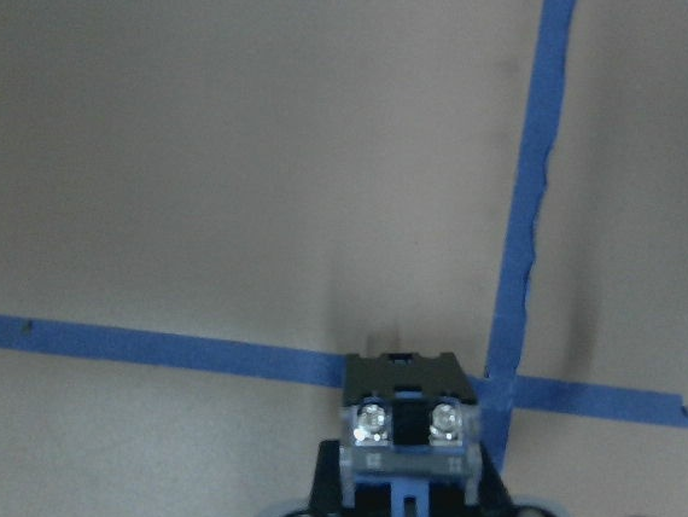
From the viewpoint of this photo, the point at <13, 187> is 16.2 cm away.
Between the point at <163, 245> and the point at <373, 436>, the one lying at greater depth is the point at <163, 245>.
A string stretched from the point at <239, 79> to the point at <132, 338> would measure 8.0 cm.
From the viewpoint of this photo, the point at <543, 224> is 15.8 cm away.
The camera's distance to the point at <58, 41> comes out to 16.0 cm.
